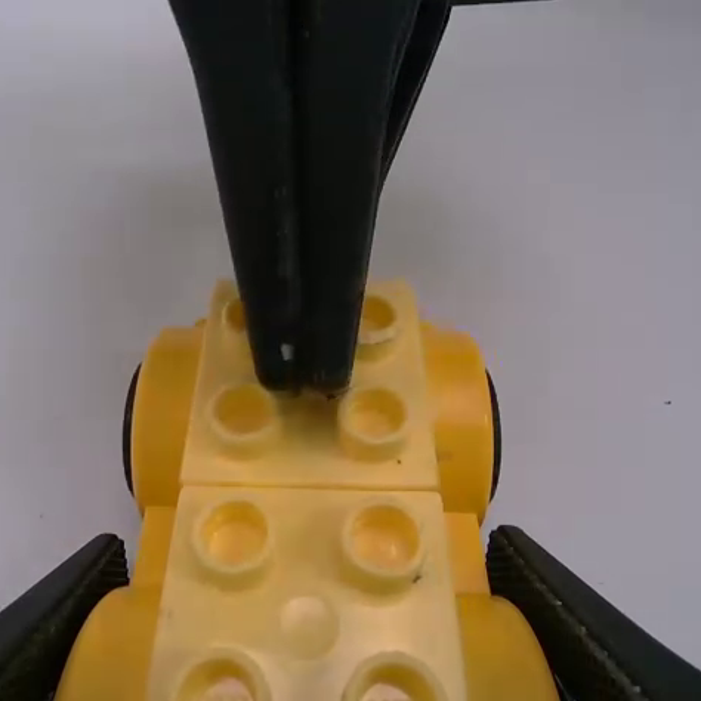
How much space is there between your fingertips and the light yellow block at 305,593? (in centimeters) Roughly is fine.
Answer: Close to 3 cm.
